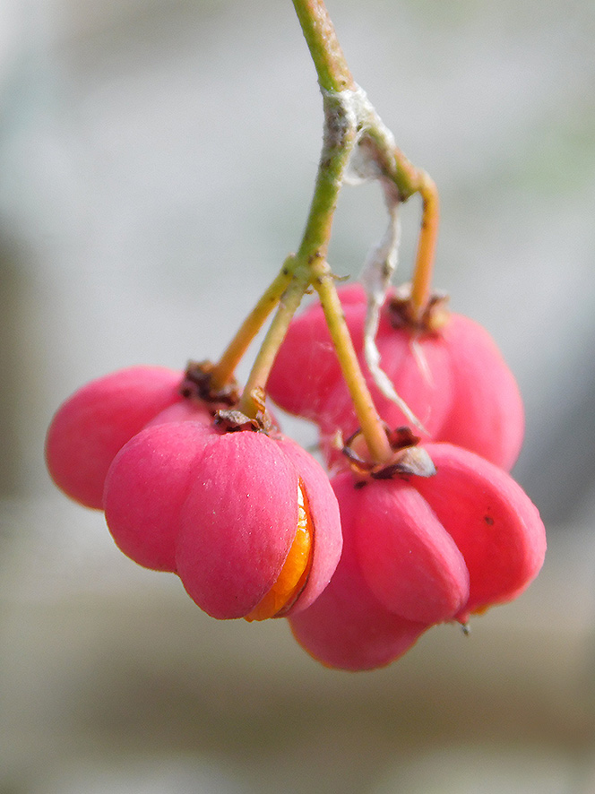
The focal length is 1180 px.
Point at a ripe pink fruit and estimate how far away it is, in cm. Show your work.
Pixel: (420, 556)
Edges: (302, 644), (519, 487)
Span in the image = sqrt((519 - 302)**2 + (644 - 487)**2) = 268 px
Physical span ~ 1.3 cm
Distance = focal length * physical span / span in the image = 1180 * 1.3 / 268 = 5.7 cm
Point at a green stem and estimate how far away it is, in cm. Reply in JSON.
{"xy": [353, 370], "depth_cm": 5.6}
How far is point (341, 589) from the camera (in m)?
0.056
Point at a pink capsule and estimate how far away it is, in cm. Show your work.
Pixel: (418, 376)
Edges: (280, 355), (521, 405)
Span in the image = sqrt((521 - 280)**2 + (405 - 355)**2) = 246 px
Physical span ~ 1.4 cm
Distance = focal length * physical span / span in the image = 1180 * 1.4 / 246 = 6.7 cm
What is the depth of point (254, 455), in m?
0.051
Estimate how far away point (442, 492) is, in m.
0.056
